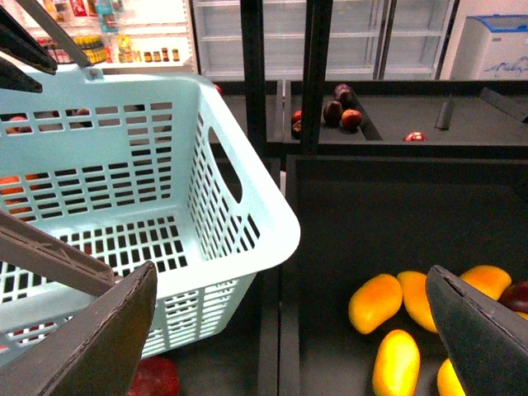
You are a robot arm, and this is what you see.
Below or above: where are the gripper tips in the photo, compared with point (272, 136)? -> Below.
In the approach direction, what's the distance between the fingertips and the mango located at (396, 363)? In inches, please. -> 7.6 inches.
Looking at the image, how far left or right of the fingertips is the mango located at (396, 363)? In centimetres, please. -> Right by 16.8 centimetres.
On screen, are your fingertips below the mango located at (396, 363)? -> No.
